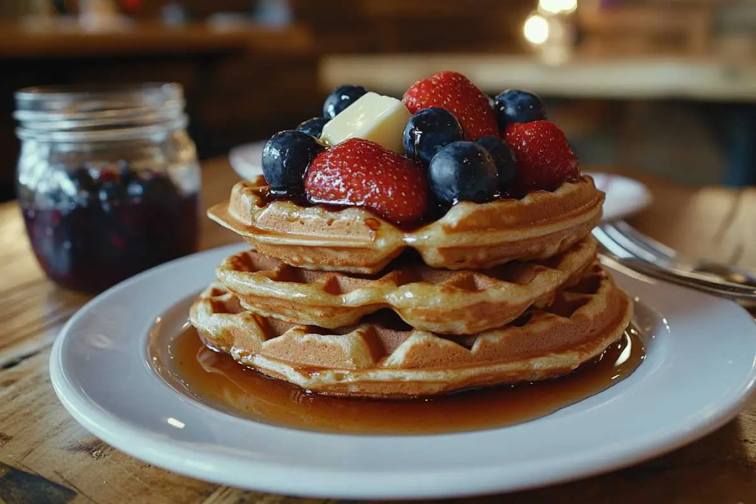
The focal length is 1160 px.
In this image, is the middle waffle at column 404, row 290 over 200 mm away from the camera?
yes
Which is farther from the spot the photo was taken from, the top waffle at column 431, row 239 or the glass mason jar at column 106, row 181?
The glass mason jar lies farther out.
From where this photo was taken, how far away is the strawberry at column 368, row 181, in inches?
That's 13.1 in.
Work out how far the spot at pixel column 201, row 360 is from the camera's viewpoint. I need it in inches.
The spot at pixel column 201, row 360 sits about 14.3 in away.
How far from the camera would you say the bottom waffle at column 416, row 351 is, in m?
Depth: 0.330 m.
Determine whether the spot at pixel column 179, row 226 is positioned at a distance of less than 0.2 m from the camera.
no
